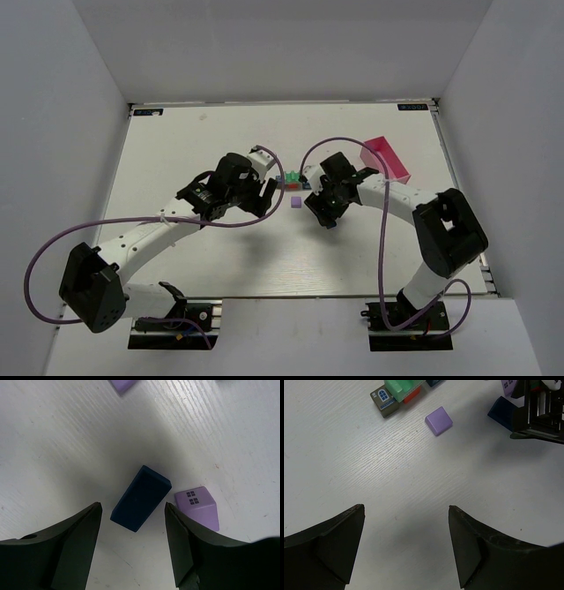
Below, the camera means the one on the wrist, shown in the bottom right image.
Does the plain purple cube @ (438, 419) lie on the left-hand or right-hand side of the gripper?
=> right
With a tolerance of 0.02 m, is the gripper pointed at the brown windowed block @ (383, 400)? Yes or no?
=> no
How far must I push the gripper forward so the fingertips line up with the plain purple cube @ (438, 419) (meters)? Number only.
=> 0.167
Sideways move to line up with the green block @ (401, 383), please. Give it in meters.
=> 0.009 left
